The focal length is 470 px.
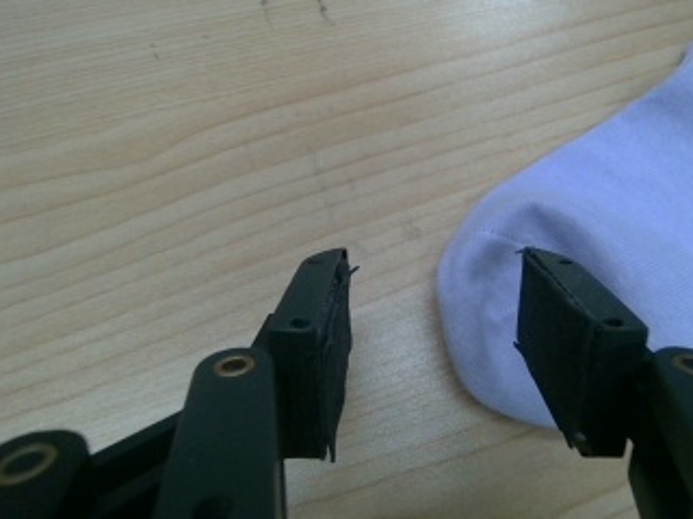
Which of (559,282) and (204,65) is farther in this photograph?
(204,65)

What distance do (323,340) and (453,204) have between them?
0.080m

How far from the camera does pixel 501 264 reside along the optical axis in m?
0.110

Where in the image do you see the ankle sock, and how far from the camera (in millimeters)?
[676, 228], 129 millimeters

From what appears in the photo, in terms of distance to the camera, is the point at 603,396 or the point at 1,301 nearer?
the point at 603,396

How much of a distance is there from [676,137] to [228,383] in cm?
15.5

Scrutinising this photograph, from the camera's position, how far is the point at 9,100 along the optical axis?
16.9cm

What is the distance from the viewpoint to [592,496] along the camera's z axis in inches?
4.17

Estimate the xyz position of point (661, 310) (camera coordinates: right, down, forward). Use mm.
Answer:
(82, 13, 115)

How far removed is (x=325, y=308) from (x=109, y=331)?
79 millimetres

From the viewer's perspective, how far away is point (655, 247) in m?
0.125

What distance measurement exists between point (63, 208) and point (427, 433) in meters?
0.125

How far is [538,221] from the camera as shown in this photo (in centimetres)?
11.1

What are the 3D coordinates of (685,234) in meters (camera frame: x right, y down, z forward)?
(0.099, -0.007, 0.128)

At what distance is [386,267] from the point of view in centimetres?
13.4

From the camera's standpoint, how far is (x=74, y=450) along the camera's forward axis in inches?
2.28

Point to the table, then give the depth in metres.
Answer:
(124, 141), 0.159 metres

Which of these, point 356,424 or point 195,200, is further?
point 195,200

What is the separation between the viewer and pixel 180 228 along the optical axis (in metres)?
0.144
